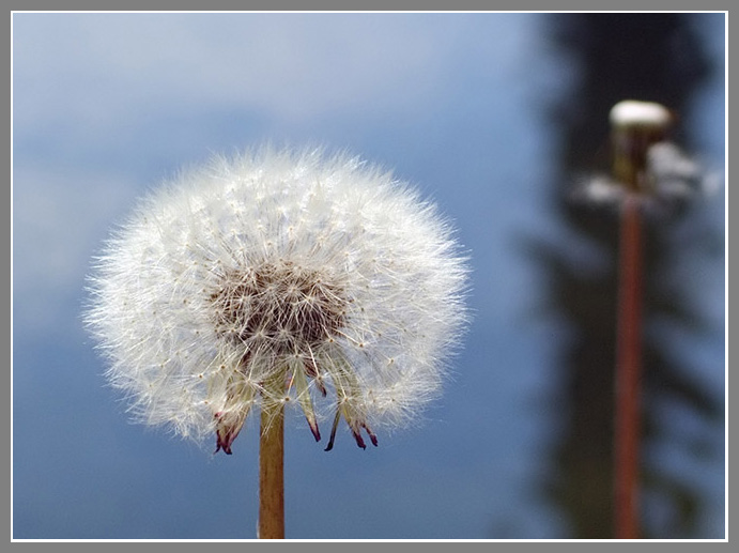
| the brown center of seed head distance to camera | 15.3 centimetres |
| depth at the dandelion seed | 15.3 centimetres |
| depth to pixel x=707, y=74 | 18.8 centimetres |
| the green stem at x=272, y=471 distance to camera | 15.3 centimetres |
| pixel x=252, y=244 depth from viewpoint | 15.5 centimetres |
| dist the dandelion seed at x=278, y=296 to pixel x=395, y=250 | 1.6 centimetres |
| pixel x=358, y=328 depth value | 15.6 centimetres |
